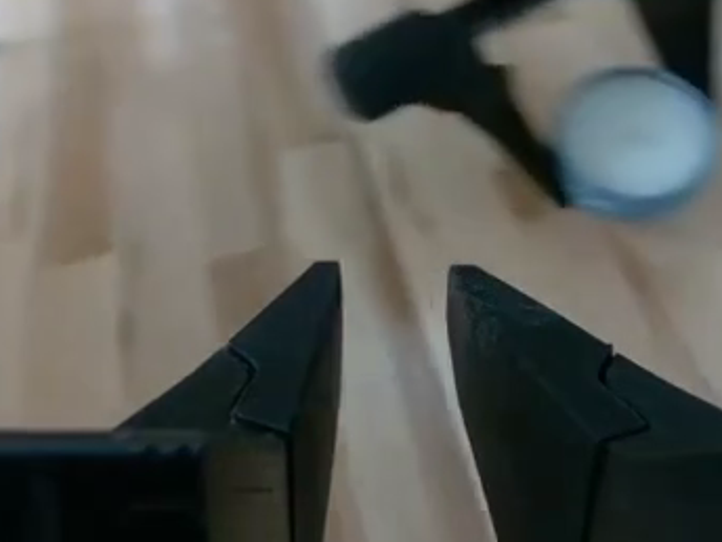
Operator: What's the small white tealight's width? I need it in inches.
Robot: roughly 2.4 inches
